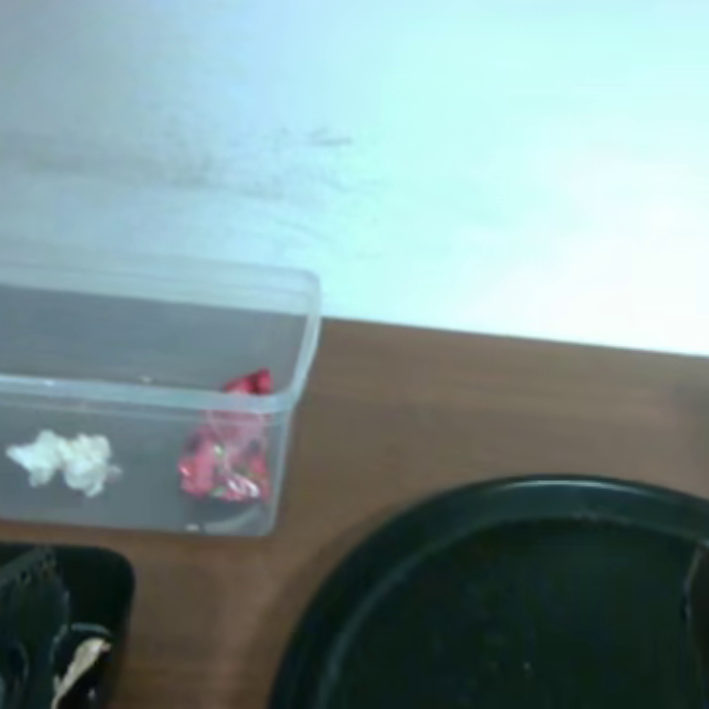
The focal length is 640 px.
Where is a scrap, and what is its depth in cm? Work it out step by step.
Pixel: (67, 457)
Endpoints: (7, 457), (121, 469)
Span in pixels = √((121 - 7)² + (469 - 457)²) = 115 px
Real span ≈ 5.7 cm
Distance from the camera = focal length · real span / span in pixels = 640 · 5.7 / 115 = 31.7 cm
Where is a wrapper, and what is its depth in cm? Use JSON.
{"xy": [225, 453], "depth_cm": 31.9}
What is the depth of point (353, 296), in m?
0.631
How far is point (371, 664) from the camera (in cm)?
29.1
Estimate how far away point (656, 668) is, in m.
0.308
